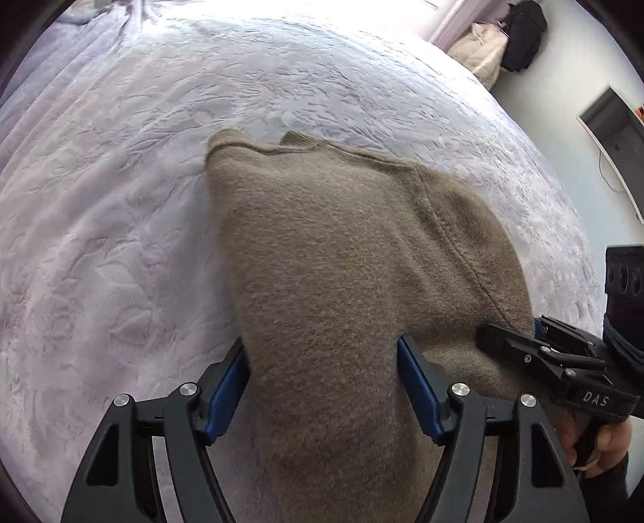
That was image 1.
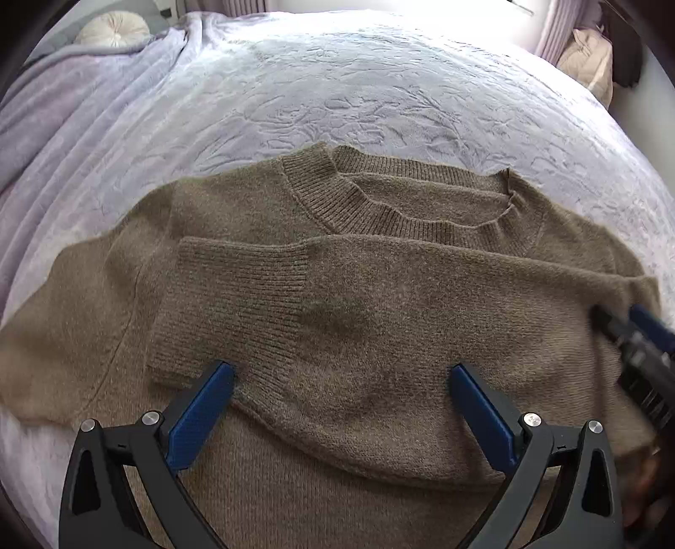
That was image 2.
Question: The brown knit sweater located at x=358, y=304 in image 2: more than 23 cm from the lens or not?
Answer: nope

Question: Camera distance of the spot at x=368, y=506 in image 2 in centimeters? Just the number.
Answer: 7.8

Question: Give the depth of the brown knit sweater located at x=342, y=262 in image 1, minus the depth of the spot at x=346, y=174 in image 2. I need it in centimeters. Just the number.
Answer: -3.2

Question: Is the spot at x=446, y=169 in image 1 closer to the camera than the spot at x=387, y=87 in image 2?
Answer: nope

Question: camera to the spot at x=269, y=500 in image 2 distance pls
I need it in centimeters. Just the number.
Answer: 7.7

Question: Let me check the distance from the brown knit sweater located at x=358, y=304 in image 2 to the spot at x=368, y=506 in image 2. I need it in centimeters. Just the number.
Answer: 8.8

